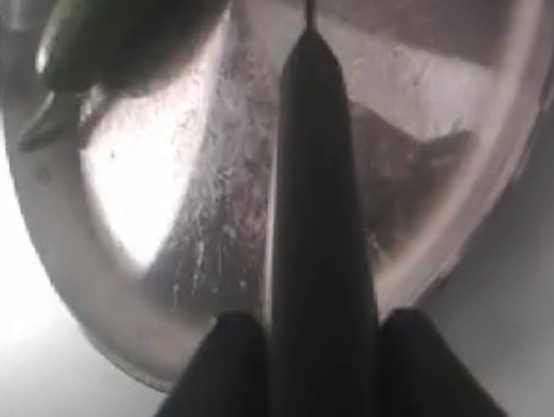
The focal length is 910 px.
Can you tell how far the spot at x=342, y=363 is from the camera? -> The camera is 0.11 m from the spot at x=342, y=363.
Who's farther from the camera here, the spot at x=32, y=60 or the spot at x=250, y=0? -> The spot at x=32, y=60, I'd say.
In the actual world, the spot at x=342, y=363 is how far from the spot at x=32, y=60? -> 0.31 m or so.
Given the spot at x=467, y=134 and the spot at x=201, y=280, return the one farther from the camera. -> The spot at x=201, y=280 is deeper.
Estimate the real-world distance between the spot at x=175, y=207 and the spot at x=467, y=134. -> Roughly 0.13 m in a straight line.
